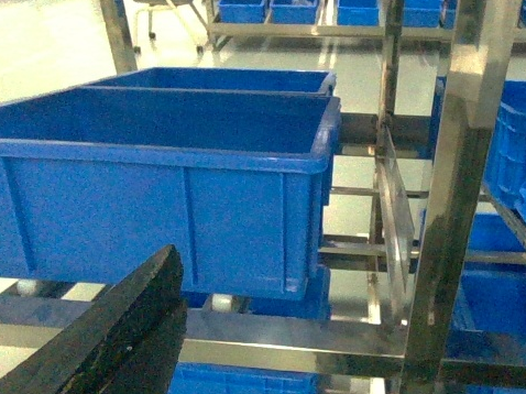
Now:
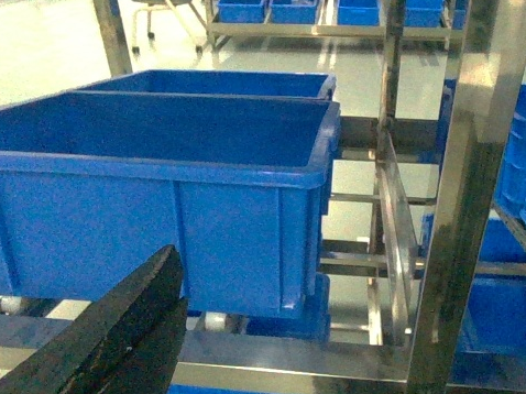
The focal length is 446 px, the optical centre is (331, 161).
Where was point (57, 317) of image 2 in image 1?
[72, 299]
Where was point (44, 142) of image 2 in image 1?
[54, 135]
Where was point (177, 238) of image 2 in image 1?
[186, 221]
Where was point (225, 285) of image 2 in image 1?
[231, 268]
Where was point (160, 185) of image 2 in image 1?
[170, 171]
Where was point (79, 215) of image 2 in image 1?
[93, 200]
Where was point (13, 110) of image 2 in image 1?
[25, 104]
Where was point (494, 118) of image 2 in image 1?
[483, 102]
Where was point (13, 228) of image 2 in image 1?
[30, 213]
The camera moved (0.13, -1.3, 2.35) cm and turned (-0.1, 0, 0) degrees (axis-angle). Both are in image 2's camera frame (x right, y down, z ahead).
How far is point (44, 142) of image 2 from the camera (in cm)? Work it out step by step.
In image 1: (54, 135)
Lens distortion: small
Corrected for the turn = (54, 135) rotated by (0.1, 0, 0) degrees = (54, 134)
Parallax in x = 54 − 44 = 10 px
Pixels from centre = 54 − 331 = -277 px
Depth = (focal length × move right − pixels from centre × move ahead) ÷ parallax = (446 × 0.13 − (-277) × 2.35) ÷ 10 = (57.98 − (-650.95)) ÷ 10 = 708.93 ÷ 10 = 70.9 cm
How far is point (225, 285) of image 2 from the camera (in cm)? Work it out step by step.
In image 1: (231, 268)
Lens distortion: small
Corrected for the turn = (231, 268) rotated by (0.1, 0, 0) degrees = (231, 267)
Parallax in y = 267 − 285 = -18 px
Pixels from centre = 267 − 161 = 106 px
Depth = (focal length × move down − pixels from centre × move ahead) ÷ parallax = (446 × (-1.3) − 106 × 2.35) ÷ (-18) = (-579.8 − 249.1) ÷ (-18) = -828.9 ÷ (-18) = 46.0 cm
